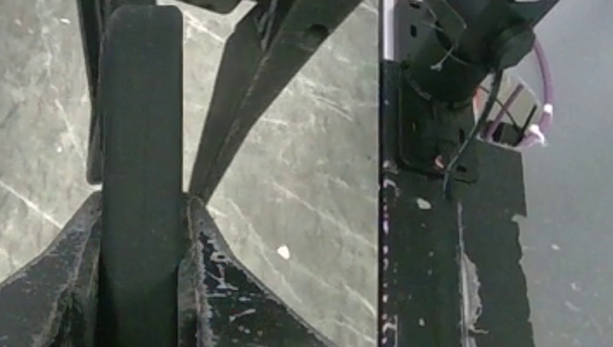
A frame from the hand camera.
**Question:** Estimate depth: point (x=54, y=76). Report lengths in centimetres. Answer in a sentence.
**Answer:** Point (x=54, y=76) lies at roughly 56.8 cm from the camera.

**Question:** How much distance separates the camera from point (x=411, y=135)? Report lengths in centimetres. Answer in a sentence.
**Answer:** From the viewpoint of this photo, point (x=411, y=135) is 64.6 cm away.

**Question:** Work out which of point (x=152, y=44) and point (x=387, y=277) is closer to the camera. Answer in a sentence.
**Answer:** Of point (x=152, y=44) and point (x=387, y=277), the shallower in depth is point (x=152, y=44).

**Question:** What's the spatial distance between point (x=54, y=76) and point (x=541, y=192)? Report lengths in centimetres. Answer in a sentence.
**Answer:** Taking depth into account, point (x=54, y=76) and point (x=541, y=192) are 41.7 cm apart.

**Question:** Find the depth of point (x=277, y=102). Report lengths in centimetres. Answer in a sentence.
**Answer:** Point (x=277, y=102) has a depth from the camera of 62.9 cm.

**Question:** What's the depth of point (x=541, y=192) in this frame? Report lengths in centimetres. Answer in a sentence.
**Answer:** The image puts point (x=541, y=192) at a depth of 67.1 cm.

